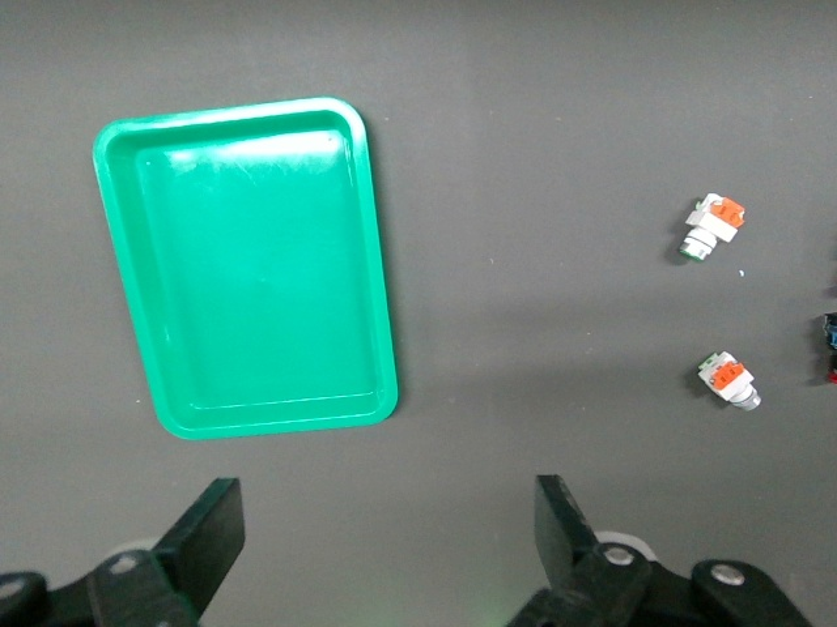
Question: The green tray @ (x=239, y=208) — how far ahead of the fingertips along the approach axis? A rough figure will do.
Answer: 0.37m forward.

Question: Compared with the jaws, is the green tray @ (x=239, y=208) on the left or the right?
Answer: Left, as far as I can tell.

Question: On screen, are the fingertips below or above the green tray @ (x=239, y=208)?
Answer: The fingertips appear below the green tray @ (x=239, y=208) in the shot.

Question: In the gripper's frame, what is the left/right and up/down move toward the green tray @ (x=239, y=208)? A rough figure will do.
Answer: The gripper should go 0.18m left and 0.14m up.

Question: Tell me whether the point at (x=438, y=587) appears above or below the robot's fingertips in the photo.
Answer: The point at (x=438, y=587) appears below the robot's fingertips in the photo.

